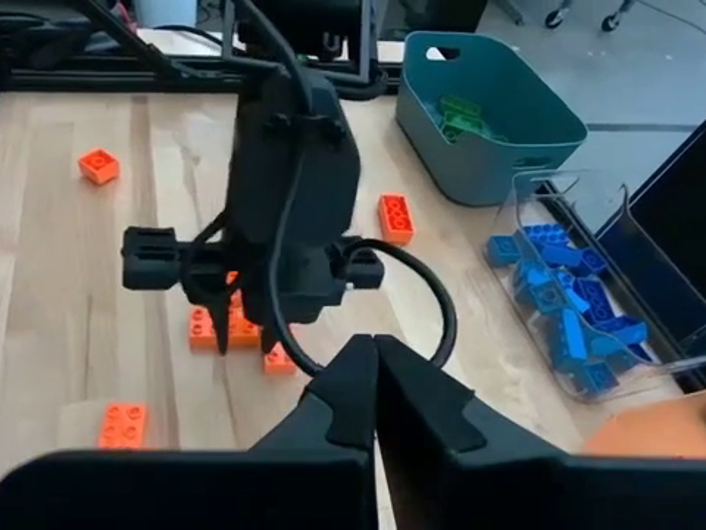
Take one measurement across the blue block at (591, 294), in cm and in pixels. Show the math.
Physical size ≈ 5.4 cm
Edges: (586, 279), (602, 322)
Size in pixels = √((602 - 586)² + (322 - 279)²) = 46 px
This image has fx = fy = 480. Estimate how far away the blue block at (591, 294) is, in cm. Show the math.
Distance from the camera = focal length × physical size / size in pixels = 480 × 5.4 / 46 = 56.3 cm
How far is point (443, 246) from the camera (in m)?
0.601
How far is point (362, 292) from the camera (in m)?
0.533
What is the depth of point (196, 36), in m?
0.804
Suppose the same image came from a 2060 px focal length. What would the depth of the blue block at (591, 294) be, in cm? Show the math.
Distance from the camera = focal length × physical size / size in pixels = 2060 × 5.4 / 46 = 241.8 cm
